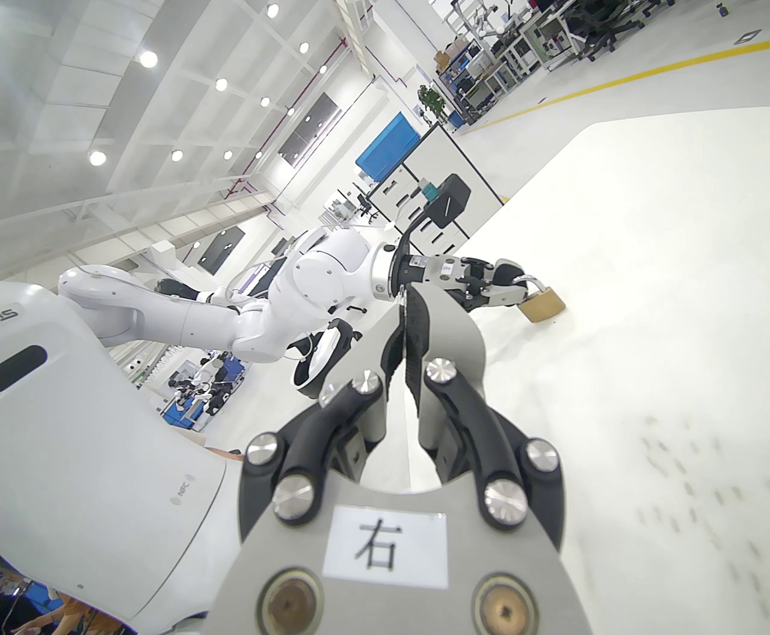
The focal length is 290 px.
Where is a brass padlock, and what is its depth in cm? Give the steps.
Pixel: (541, 305)
Edges: (533, 293), (549, 318)
Size in pixels = √((549 - 533)² + (318 - 293)²) = 30 px
Real size ≈ 3.6 cm
Depth = focal length × real size / size in pixels = 290 × 3.6 / 30 = 34.8 cm
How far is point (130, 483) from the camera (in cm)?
30.9
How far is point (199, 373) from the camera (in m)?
4.07
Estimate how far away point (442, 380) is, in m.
0.08
